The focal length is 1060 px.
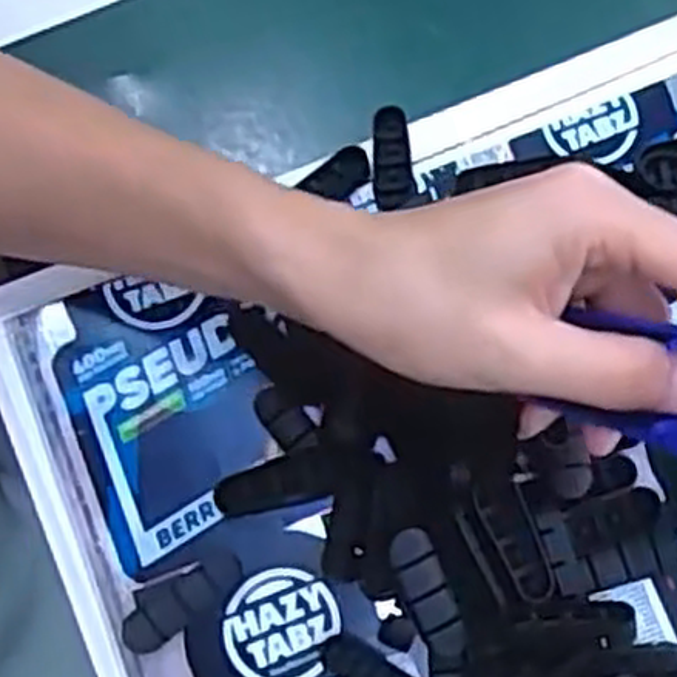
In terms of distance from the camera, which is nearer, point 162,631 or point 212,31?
point 162,631

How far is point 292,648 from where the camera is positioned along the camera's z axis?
407mm

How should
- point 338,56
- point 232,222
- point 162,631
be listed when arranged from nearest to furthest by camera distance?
1. point 232,222
2. point 162,631
3. point 338,56

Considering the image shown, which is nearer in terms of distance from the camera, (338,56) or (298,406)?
(298,406)

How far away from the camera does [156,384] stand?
0.428 metres

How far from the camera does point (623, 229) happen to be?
297 millimetres

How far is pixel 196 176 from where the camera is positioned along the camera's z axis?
1.115 ft

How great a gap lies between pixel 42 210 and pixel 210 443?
0.111 meters

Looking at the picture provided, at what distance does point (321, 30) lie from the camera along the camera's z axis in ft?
1.551

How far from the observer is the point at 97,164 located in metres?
0.349

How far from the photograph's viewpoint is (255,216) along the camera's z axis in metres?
0.332

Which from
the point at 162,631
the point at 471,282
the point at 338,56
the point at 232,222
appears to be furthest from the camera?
the point at 338,56

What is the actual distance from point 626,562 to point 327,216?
18.3 centimetres

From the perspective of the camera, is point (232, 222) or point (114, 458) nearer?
point (232, 222)

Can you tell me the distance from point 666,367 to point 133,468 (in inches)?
8.46

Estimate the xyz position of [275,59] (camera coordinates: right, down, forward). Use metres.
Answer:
(-0.028, -0.124, 0.475)

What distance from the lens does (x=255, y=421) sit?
0.424 metres

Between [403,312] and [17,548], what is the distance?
349 millimetres

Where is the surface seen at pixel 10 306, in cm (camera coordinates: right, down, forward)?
(-13.2, -1.3, 44.5)

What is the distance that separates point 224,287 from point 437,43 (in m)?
0.176

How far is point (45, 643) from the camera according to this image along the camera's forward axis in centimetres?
53.3

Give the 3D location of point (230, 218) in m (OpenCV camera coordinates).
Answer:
(-0.033, -0.037, 0.334)

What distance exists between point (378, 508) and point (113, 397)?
0.113 metres
